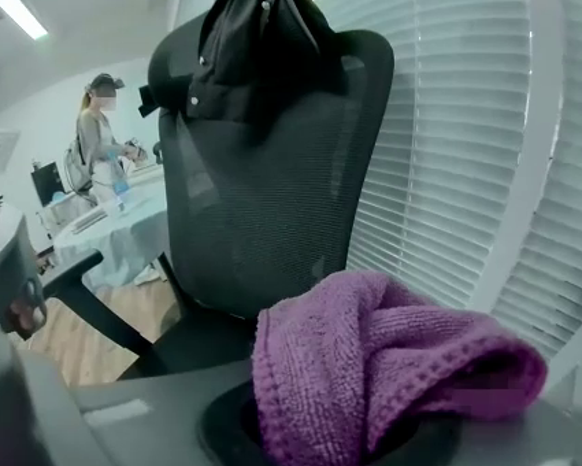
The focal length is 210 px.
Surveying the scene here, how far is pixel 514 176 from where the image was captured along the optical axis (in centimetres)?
15.4

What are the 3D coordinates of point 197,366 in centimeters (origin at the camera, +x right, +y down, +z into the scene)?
(-21.8, 28.7, 40.4)

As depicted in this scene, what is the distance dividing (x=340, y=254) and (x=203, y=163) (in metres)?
0.31

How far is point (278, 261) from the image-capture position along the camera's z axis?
1.153ft

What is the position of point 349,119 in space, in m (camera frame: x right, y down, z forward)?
(0.074, -0.154, 0.253)

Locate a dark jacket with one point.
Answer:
(252, 29)

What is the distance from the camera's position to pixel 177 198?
446mm

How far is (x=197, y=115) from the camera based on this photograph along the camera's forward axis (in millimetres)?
299

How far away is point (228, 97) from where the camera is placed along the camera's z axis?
28.6cm

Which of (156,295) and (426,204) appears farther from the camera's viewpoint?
(156,295)

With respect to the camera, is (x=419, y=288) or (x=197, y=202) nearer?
(x=419, y=288)

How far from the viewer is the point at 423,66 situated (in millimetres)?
211

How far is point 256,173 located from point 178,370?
447 millimetres

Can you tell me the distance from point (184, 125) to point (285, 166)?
0.26 meters

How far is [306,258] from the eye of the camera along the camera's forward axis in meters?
0.33

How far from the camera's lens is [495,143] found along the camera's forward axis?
166 millimetres

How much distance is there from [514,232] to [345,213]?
0.738 ft

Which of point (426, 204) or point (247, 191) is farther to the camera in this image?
point (247, 191)
